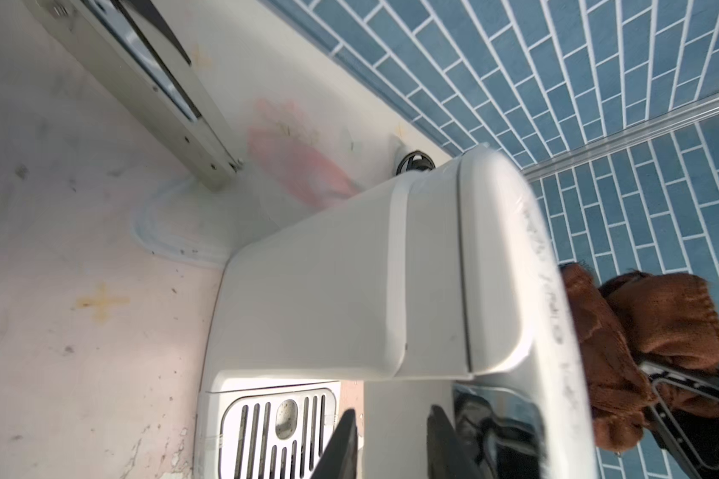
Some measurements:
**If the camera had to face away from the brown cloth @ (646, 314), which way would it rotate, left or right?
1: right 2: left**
2

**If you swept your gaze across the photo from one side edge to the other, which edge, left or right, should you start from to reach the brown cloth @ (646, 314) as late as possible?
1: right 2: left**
2

